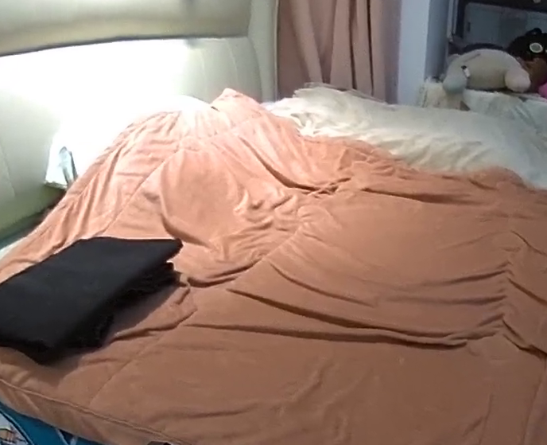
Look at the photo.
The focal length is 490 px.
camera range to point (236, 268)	73.3 cm
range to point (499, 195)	102.4 cm
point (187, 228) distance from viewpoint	91.1 cm
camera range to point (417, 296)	60.8 cm
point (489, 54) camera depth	178.4 cm
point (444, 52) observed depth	214.3 cm
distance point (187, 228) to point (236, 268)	21.6 cm
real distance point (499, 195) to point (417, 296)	55.2 cm
